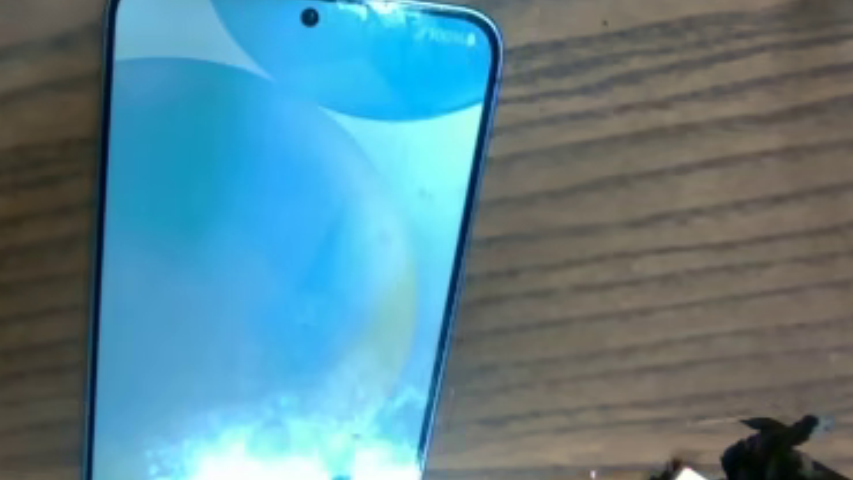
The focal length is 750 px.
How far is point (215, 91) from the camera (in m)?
0.142
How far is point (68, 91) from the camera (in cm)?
14.9
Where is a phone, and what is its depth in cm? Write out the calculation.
Location: (300, 95)
Endpoints: (93, 301), (450, 321)
Apparent span = √((450 - 93)² + (321 - 301)²) = 358 px
Real span ≈ 7.4 cm
Distance from the camera = focal length · real span / apparent span = 750 · 7.4 / 358 = 15.5 cm
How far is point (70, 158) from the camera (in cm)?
15.3
